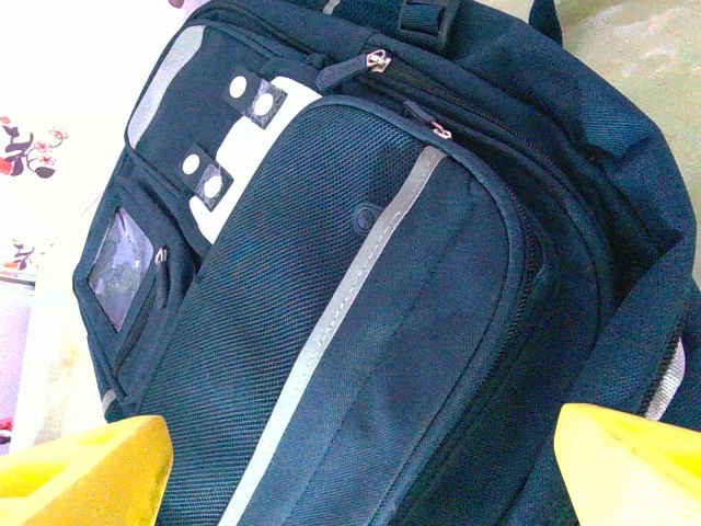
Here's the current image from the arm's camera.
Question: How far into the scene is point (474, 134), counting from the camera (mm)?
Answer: About 169 mm

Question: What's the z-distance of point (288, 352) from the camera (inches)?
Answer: About 7.2 in

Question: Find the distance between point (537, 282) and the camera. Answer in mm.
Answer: About 137 mm

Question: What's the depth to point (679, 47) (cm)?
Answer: About 18.1 cm

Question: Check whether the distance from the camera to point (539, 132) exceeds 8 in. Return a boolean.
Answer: False

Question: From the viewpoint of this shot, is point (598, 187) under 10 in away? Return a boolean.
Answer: True

